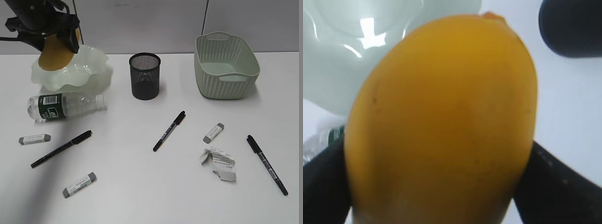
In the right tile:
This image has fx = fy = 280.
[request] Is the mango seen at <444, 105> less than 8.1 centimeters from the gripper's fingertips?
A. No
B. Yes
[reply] B. Yes
